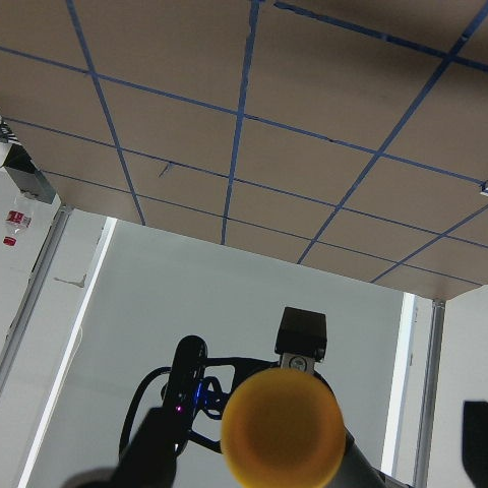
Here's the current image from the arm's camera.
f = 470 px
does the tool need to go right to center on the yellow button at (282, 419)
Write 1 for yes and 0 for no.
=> 0
